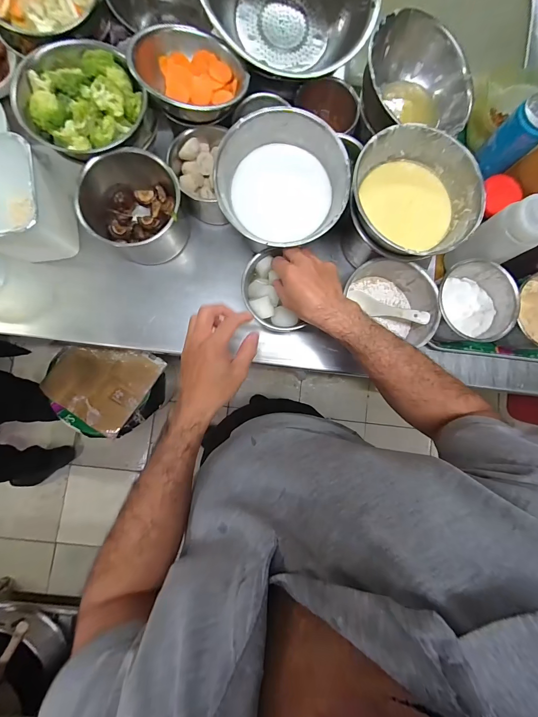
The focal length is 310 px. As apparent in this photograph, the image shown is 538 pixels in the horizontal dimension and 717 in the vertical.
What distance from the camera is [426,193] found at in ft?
1.394

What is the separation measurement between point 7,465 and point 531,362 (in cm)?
148.7

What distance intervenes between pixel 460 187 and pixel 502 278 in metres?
0.149

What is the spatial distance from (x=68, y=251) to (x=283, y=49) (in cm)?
48.2

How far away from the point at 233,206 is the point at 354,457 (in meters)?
0.365

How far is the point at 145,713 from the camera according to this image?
18.2cm

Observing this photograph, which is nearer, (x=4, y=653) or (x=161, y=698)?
(x=161, y=698)

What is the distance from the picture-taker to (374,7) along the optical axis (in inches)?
17.11

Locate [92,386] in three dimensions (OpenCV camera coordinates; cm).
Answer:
(-55.0, 8.4, 99.8)

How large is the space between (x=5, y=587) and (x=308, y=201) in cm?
178.2

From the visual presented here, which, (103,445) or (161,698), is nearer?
(161,698)

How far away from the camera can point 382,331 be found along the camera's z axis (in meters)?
0.366

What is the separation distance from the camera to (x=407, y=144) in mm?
404

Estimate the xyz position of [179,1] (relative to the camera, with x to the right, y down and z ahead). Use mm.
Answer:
(-147, -591, 501)

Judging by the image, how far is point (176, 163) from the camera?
18.53 inches

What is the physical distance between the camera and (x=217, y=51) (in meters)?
0.431

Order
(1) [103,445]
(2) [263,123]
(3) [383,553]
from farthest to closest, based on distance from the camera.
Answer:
1. (1) [103,445]
2. (2) [263,123]
3. (3) [383,553]

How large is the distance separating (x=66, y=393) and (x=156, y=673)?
0.970 meters

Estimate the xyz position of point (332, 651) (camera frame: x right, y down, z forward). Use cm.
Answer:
(3.2, 14.5, 15.7)

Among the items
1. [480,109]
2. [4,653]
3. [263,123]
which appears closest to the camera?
[263,123]

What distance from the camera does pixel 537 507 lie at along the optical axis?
6.67 inches

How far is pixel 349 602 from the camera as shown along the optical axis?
0.157 metres

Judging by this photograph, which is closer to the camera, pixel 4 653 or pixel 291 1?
pixel 291 1
